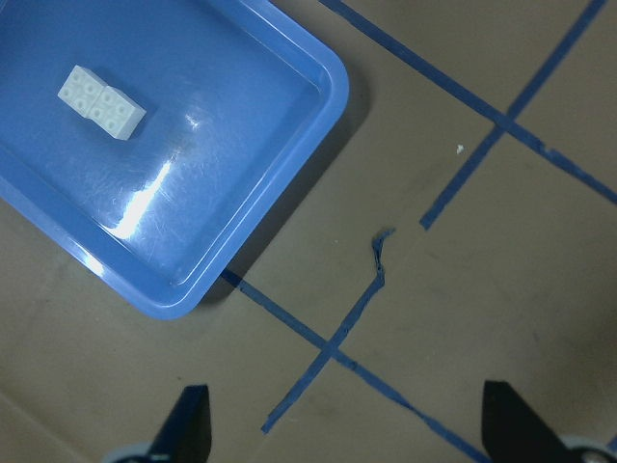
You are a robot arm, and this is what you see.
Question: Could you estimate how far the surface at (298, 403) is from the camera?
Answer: 15.9 in

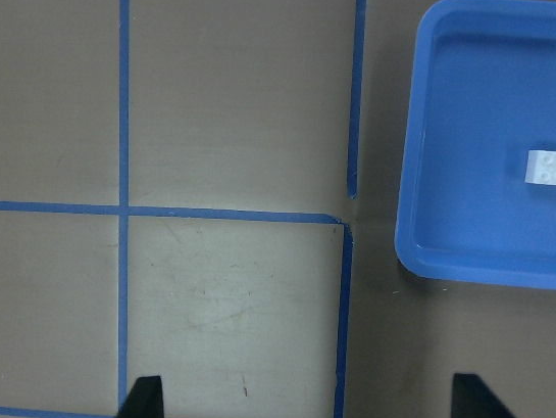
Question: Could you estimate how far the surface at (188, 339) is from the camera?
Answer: 20.4 in

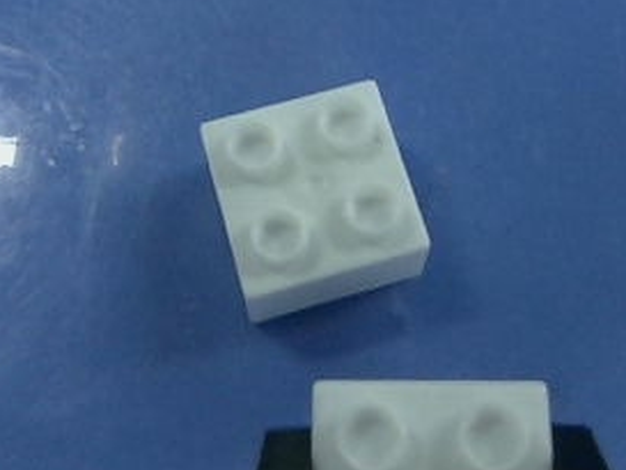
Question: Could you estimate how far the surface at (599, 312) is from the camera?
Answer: 7.6 in

